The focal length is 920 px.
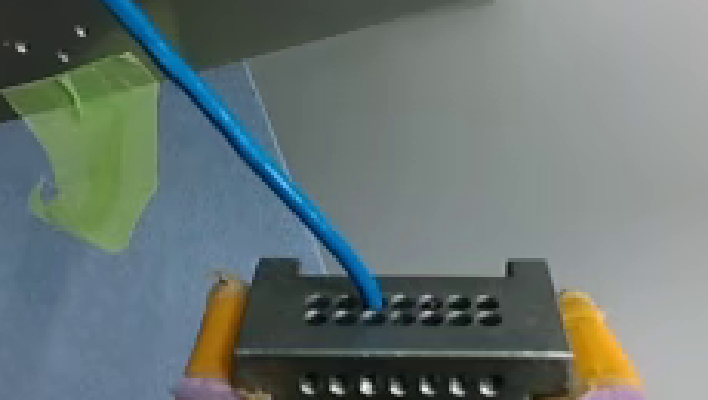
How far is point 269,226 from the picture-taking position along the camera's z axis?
62.4cm

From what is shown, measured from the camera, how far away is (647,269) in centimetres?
71.2

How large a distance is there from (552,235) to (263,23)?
368mm

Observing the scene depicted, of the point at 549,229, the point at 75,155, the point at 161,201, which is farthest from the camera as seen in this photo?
the point at 549,229

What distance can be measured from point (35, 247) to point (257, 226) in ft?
0.473

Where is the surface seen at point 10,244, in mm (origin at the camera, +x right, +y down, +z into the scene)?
(-223, 29, 616)

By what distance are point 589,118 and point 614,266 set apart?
0.407ft

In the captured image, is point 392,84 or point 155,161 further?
point 392,84

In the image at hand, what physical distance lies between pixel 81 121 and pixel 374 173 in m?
0.276

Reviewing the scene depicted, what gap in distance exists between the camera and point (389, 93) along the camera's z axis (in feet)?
2.138

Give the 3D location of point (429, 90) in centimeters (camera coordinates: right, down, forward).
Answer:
(5.3, -7.7, 65.1)

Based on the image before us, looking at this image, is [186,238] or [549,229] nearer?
[186,238]

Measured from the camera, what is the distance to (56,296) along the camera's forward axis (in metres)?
0.632

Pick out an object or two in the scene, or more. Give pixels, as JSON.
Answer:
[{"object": "blue cable", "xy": [152, 50]}, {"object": "metal connector", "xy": [398, 333]}]

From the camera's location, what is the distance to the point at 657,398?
2.360 feet

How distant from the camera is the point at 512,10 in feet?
2.048

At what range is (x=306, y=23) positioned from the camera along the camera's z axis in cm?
40.9

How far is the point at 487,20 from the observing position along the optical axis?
62.8 centimetres
